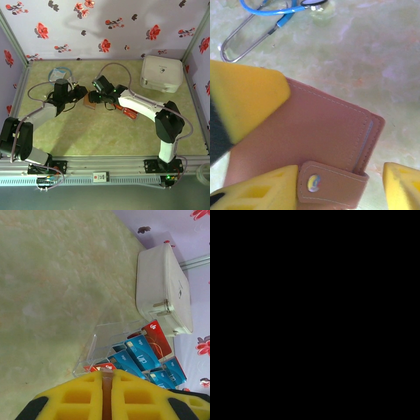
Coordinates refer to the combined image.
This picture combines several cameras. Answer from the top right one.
[INFO] the brown card holder seen at (315,135) offset from gripper (L/R): Left 1.5 cm
[INFO] the brown card holder seen at (315,135) above/below tool axis (wrist cam): Up 1.6 cm
[INFO] TCP to the brown card holder seen at (315,135) along tool axis: 1.2 cm
